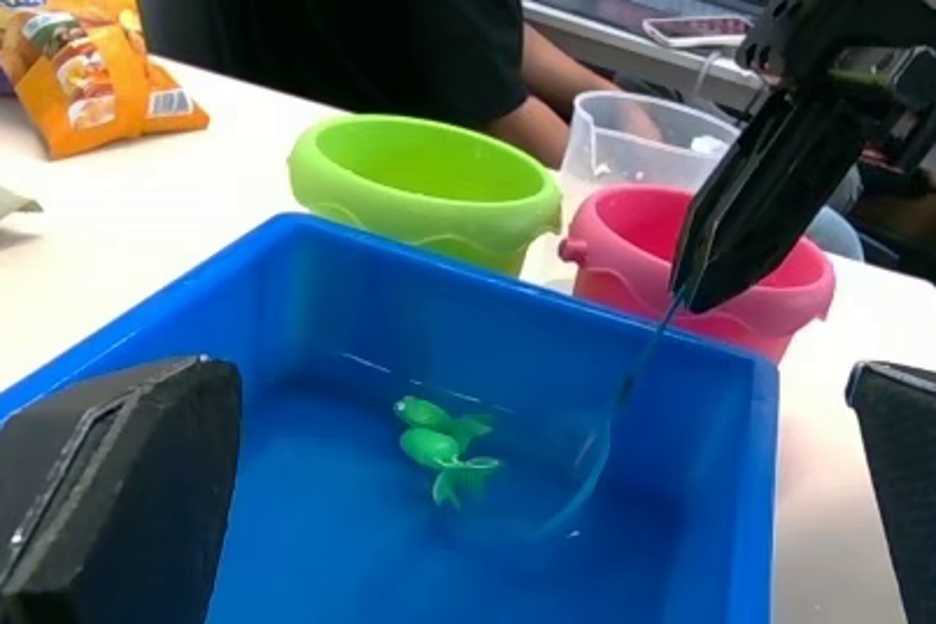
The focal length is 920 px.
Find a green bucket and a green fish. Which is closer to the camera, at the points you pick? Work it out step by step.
Green bucket: at (396, 168), depth ≈ 44.9 cm
Green fish: at (434, 450), depth ≈ 33.8 cm
Compare the depths: 33.8 < 44.9
Closer: green fish
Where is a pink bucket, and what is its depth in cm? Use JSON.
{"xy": [785, 303], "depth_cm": 32.2}
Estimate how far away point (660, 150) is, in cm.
51.5
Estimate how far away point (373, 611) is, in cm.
28.1
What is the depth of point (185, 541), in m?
0.078
